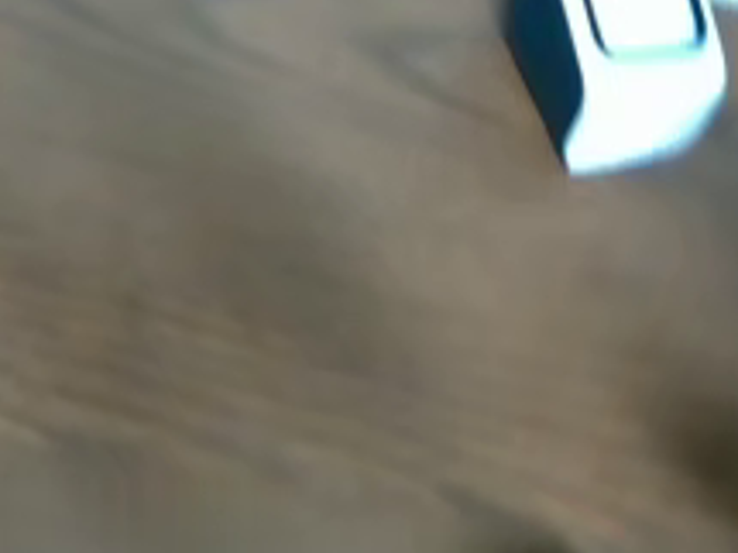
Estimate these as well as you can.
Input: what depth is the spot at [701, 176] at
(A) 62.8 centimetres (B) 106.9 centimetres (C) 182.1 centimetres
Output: (A)
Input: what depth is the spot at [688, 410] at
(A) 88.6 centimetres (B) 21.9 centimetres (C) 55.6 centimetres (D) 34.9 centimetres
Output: (C)
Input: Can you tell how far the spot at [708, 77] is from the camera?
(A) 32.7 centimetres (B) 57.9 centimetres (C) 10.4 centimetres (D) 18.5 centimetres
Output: (B)
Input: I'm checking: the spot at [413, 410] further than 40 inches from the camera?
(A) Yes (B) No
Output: (B)
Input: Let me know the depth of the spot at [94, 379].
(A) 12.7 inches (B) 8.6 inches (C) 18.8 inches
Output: (C)
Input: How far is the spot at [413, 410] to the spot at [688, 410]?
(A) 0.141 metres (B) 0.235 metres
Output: (A)
